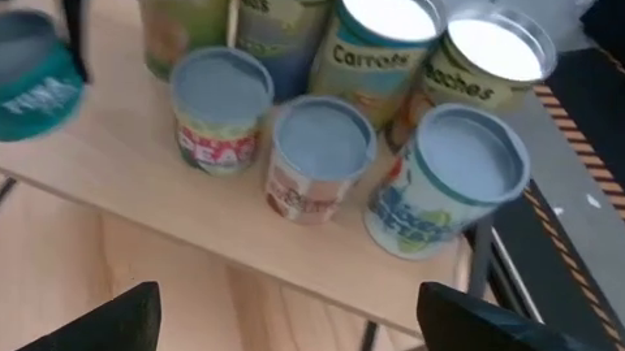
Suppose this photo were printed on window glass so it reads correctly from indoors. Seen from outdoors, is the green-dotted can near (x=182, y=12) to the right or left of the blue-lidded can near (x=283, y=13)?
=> right
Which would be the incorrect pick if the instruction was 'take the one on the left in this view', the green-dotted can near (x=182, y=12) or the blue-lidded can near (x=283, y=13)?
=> the blue-lidded can
